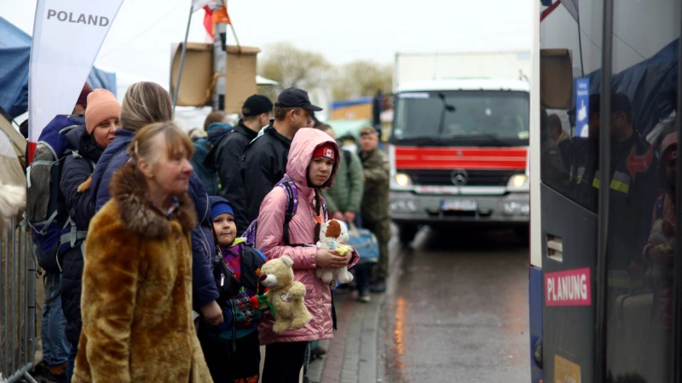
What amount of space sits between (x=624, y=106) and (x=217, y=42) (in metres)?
6.14

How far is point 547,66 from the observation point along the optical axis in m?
3.92

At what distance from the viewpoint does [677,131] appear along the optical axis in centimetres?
305

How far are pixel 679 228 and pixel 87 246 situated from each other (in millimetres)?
2129

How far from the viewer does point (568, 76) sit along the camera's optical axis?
3.70 metres

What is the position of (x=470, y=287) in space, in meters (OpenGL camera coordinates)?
(1.69, -1.25, -10.79)

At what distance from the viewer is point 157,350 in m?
2.96

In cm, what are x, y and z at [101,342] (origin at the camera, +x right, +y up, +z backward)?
(-82, -52, -283)

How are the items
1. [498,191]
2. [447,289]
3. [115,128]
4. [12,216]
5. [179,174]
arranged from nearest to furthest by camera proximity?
[179,174] < [115,128] < [12,216] < [447,289] < [498,191]

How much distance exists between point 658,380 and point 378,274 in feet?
24.0

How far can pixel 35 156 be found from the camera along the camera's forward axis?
4.52 metres

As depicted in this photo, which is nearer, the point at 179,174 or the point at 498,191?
the point at 179,174

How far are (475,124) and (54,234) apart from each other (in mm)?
10093

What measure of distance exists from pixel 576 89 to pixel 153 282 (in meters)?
1.98

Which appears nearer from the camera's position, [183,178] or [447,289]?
[183,178]

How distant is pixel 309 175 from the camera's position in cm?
449

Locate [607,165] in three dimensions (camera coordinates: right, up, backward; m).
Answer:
(1.09, 0.11, -3.38)

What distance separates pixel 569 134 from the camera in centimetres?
369

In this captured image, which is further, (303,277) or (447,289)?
(447,289)

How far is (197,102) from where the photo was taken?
9.15 m

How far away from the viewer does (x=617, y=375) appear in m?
3.36

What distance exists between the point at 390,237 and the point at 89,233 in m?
7.77

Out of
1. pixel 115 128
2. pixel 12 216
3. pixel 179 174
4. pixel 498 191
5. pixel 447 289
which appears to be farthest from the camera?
pixel 498 191
